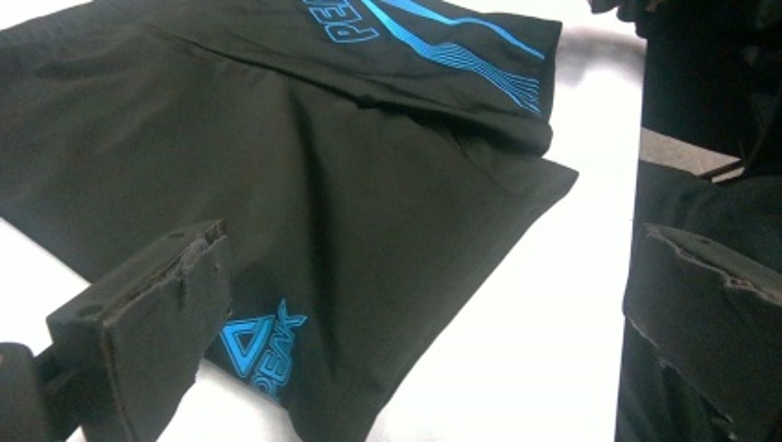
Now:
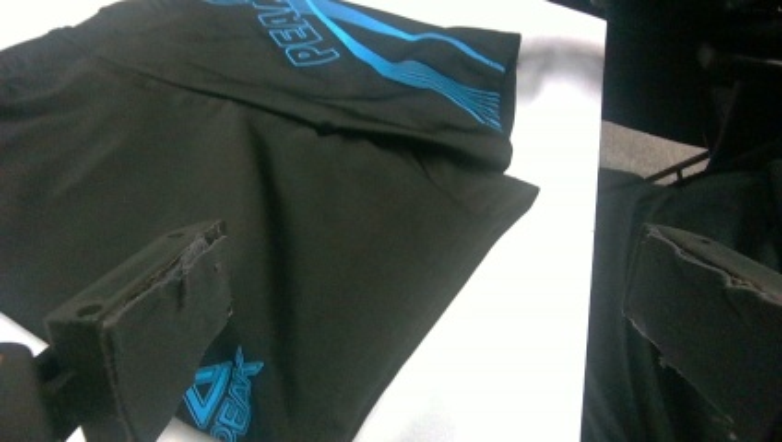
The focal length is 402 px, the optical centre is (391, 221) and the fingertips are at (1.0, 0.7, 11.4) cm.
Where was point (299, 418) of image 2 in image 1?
[339, 374]
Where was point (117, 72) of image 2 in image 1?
[163, 38]
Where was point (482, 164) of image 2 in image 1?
[520, 147]
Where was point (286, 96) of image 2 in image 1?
[327, 69]
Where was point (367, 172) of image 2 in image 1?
[406, 146]
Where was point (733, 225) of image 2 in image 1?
[781, 224]
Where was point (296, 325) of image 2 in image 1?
[337, 285]
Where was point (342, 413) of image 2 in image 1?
[380, 373]
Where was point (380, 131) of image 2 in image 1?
[420, 107]
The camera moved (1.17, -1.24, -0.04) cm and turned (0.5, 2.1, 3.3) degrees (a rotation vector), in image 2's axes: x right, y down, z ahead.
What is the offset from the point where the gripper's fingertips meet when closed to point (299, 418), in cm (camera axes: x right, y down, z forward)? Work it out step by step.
Match in image 1: (339, 374)
Lens distortion: small
Without the rotation = (339, 374) rotated by (-0.5, -2.1, -3.3) degrees = (333, 382)
Parallax in y = 382 − 418 = -36 px
Pixels from centre = 382 − 221 = 161 px
Depth = (focal length × move down − pixels from centre × move ahead) / parallax = (402 × (-1.24) − 161 × (-0.04)) / (-36) = (-498.48 − (-6.44)) / (-36) = -492.04 / (-36) = 13.7 cm
Right of the camera = (x − centre x) × depth / focal length = (299 − 391) × 13.7 / 402 = -3.1 cm
Down from the camera = (y − centre y) × depth / focal length = (418 − 221) × 13.7 / 402 = 6.7 cm
Offset = (right, down, depth) − fingertips = (-3.1, 6.7, 13.7) − (1.0, 0.7, 11.4) = (-4.1, 6.0, 2.3) cm
If I closed now, would that point be between the fingertips? no
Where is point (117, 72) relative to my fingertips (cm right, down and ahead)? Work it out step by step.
Match in image 1: (163, 38)
Lens distortion: small
Without the rotation = (163, 38) rotated by (-0.5, -2.1, -3.3) degrees = (134, 52)
Parallax in y = 52 − 72 = -20 px
Pixels from centre = 52 − 221 = -169 px
Depth = (focal length × move down − pixels from centre × move ahead) / parallax = (402 × (-1.24) − (-169) × (-0.04)) / (-20) = (-498.48 − 6.76) / (-20) = -505.24 / (-20) = 25.3 cm
Right of the camera ≈ -17.5 cm
Down from the camera ≈ -9.5 cm
Offset = (right, down, depth) − fingertips = (-17.5, -9.5, 25.3) − (1.0, 0.7, 11.4) = (-18.5, -10.2, 13.9) cm
If I closed now, would that point be between the fingertips? no
